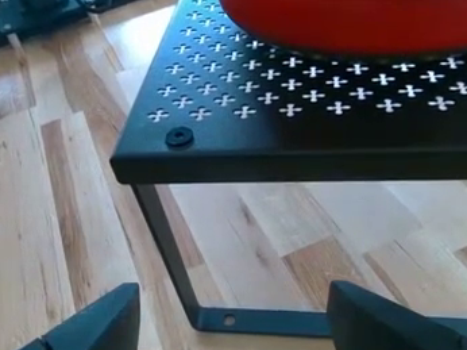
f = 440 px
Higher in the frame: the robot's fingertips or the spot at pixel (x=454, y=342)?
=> the robot's fingertips
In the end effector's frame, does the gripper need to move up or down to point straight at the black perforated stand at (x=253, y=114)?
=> up
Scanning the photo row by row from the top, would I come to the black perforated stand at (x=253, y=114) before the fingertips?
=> yes
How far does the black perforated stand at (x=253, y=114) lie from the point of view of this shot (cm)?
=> 15.4
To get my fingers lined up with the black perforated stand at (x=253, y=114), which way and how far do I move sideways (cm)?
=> right by 0.7
